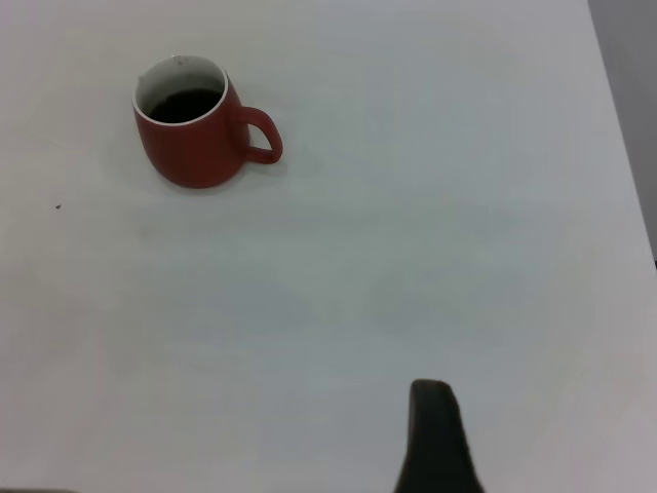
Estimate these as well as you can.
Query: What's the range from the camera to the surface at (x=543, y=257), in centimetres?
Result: 53.6 centimetres
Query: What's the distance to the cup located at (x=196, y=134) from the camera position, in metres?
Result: 0.513 metres
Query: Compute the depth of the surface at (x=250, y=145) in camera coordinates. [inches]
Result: 23.4 inches
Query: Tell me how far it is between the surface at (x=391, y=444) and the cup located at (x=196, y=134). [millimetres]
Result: 288 millimetres
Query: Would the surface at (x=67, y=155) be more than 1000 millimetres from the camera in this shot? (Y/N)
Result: N
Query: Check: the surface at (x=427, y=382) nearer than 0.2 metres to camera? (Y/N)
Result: N
